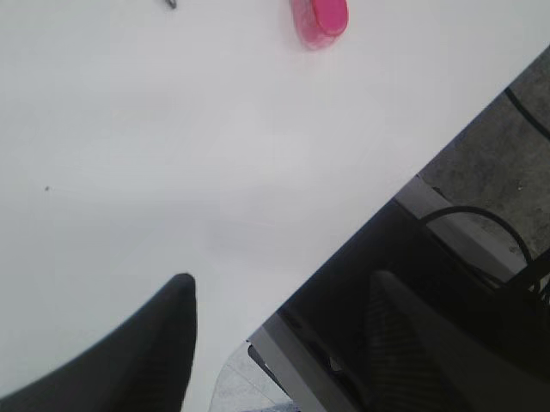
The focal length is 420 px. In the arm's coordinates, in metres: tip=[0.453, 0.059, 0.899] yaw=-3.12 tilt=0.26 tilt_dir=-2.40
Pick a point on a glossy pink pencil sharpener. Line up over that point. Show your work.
Glossy pink pencil sharpener: at (320, 19)
Spot straight below the gripper: (236, 199)
Gap right in the image: about 0.040 m
Gap up in the image: about 0.098 m
Image right, in the arm's axes = (cos(yaw), sin(yaw)) = (cos(-3.12), sin(-3.12)) = (-1.000, -0.022)
Image up, in the arm's axes = (-sin(yaw), cos(yaw)) = (0.022, -1.000)
Move = gap right * image right + gap up * image up = 0.040 * (-1.000, -0.022) + 0.098 * (0.022, -1.000) = (-0.038, -0.099) m
Goal = tip + move = (0.453, 0.059) + (-0.038, -0.099) = (0.415, -0.040) m
Length of the move = sqrt((-0.038)^2 + (-0.099)^2) = 0.106 m
Lined up to begin with (within 0.02 m)? 0.106 >= 0.02, so no
